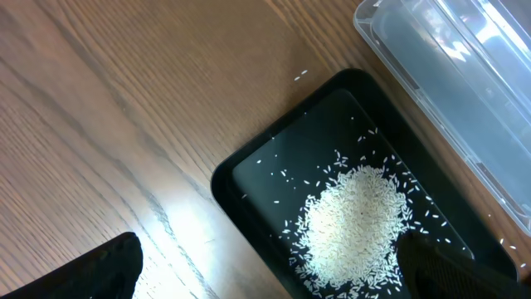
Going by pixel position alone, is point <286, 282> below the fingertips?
yes
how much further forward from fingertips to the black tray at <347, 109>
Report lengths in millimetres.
about 210 mm
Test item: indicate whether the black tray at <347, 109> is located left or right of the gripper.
right
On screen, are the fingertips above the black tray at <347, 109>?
no
